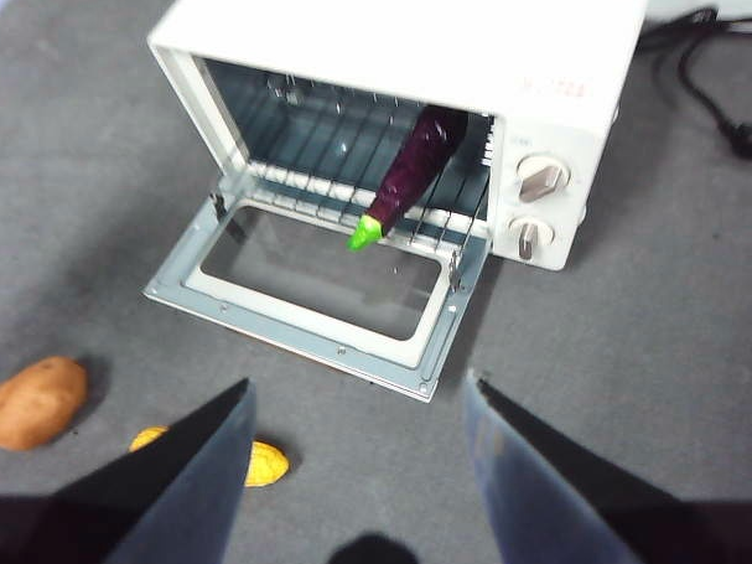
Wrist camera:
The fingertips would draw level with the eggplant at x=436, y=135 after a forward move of 368 mm.
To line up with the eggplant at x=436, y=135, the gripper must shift right.
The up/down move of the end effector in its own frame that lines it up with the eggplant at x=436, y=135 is 18 mm up.
